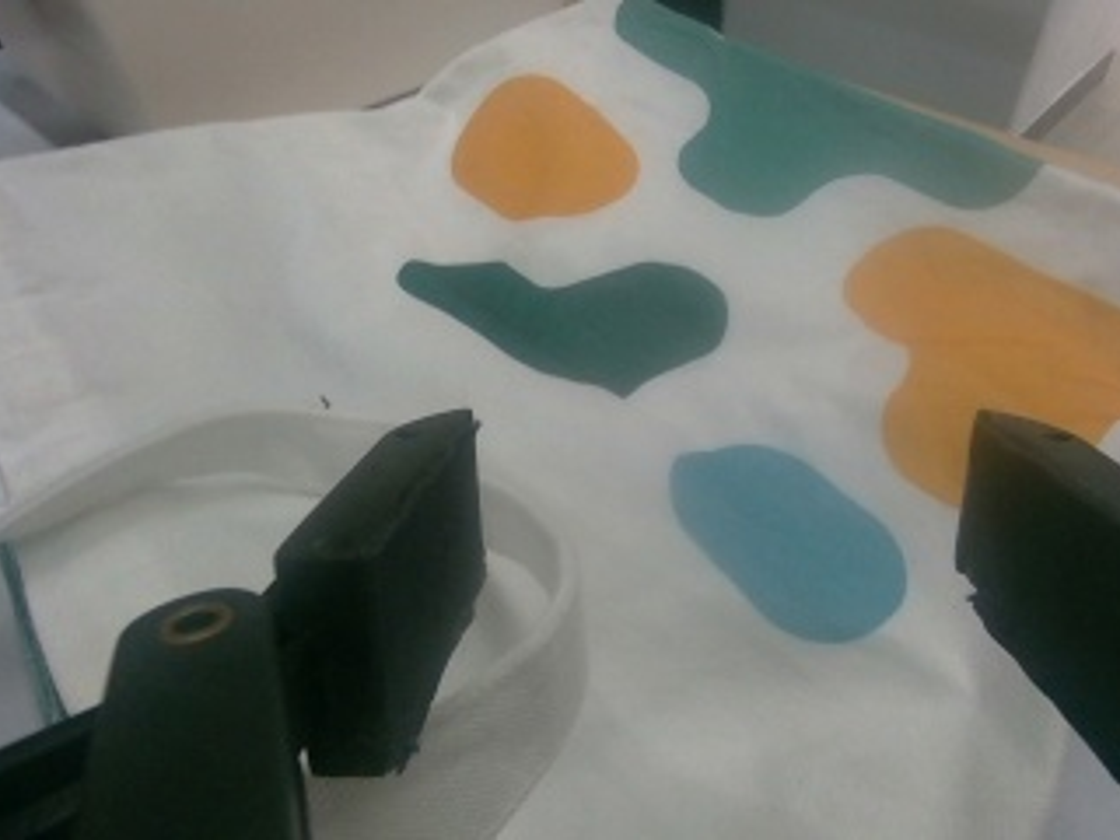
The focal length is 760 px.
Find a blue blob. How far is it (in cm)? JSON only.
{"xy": [806, 551], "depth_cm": 20.4}
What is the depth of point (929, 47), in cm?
160.5
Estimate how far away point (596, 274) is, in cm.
28.5
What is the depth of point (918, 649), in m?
0.188
